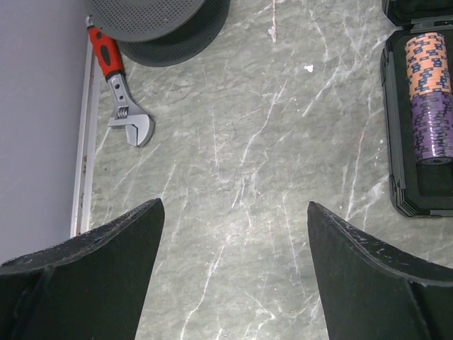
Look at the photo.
Along the gripper's pointing direction, the red-handled steel wrench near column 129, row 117 lies ahead of the fingertips by 10.1 inches.
Centering the tool tip on the red-handled steel wrench calls for a sideways translation of 6.5 inches to the left.
